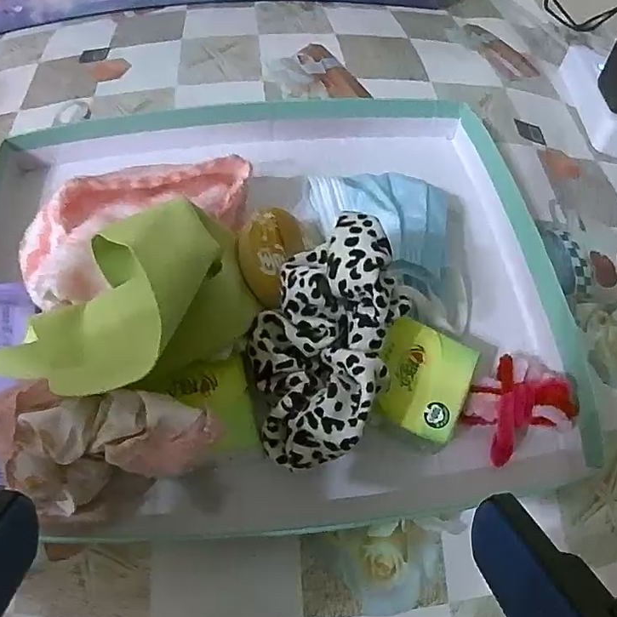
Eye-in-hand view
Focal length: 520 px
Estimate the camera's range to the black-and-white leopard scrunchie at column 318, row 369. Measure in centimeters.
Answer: 19.9 centimeters.
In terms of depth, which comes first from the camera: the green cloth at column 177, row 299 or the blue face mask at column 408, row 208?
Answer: The green cloth.
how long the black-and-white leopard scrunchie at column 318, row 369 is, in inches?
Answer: 3.8 inches.
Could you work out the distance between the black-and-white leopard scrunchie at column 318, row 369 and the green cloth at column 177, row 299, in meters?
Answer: 0.065 meters.
